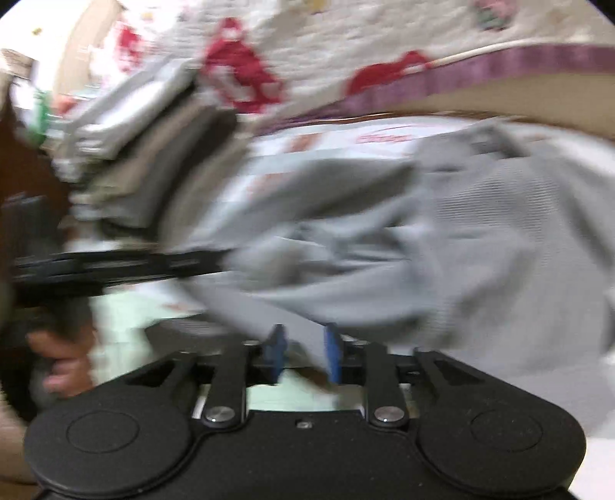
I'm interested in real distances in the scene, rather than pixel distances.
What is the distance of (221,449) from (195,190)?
0.550 metres

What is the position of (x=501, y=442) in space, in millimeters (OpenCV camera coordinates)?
(41, 36, 41)

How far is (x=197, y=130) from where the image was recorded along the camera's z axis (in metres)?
0.484

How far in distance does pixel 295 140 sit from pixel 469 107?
32.3 cm

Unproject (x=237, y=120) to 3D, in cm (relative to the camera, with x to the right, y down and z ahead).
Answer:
(-14.3, -32.1, 55.3)

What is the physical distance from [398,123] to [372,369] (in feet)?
1.489

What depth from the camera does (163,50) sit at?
0.548 meters

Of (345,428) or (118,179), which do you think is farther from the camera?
(118,179)

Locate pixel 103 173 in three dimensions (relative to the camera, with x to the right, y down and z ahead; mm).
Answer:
(-325, -153, 365)

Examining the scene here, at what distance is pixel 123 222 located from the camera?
447 millimetres

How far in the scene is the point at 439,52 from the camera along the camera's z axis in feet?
1.019

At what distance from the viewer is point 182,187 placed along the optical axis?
0.493 meters

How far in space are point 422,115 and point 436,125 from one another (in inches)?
1.94

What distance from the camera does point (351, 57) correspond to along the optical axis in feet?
1.300

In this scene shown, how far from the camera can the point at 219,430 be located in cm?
5.2

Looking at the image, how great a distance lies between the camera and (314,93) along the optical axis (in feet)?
1.633

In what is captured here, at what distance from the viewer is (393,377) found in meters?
0.072

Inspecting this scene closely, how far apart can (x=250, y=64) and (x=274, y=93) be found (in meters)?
0.090

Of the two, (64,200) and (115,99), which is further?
(64,200)

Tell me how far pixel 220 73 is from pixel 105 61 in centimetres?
64.3

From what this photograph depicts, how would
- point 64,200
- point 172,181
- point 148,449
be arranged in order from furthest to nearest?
point 64,200 → point 172,181 → point 148,449

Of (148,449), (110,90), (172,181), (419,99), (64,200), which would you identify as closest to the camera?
(148,449)

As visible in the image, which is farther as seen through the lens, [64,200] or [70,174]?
[64,200]
